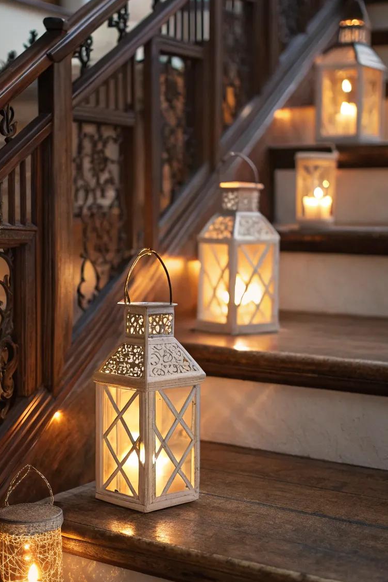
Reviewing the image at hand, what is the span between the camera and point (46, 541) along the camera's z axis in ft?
4.95

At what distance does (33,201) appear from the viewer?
1702 millimetres

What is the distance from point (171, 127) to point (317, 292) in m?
0.64

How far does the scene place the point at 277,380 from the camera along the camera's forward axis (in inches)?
74.9

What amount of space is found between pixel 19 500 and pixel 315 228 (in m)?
1.27

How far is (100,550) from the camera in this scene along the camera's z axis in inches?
60.6

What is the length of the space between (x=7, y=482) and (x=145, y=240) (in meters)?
0.75

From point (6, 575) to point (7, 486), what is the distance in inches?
6.4

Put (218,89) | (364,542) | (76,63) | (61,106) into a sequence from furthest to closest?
1. (76,63)
2. (218,89)
3. (61,106)
4. (364,542)

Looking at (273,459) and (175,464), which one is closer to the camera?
(175,464)

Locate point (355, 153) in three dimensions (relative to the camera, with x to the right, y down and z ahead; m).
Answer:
(0.52, -0.44, 2.71)

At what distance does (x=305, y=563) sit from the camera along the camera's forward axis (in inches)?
53.5

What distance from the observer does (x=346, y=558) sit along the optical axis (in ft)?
4.52

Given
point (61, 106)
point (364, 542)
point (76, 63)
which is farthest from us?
point (76, 63)

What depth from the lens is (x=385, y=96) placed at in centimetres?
307

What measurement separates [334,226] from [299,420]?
0.97 m

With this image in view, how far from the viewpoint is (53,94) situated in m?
1.71

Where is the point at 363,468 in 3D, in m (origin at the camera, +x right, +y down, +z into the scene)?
(0.36, 0.38, 1.83)

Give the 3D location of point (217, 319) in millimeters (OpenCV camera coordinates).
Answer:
(60, 74, 2190)

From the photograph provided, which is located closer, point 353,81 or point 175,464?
point 175,464

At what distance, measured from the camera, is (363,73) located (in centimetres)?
274

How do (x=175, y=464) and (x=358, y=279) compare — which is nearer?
(x=175, y=464)

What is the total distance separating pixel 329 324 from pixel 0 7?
1.85m
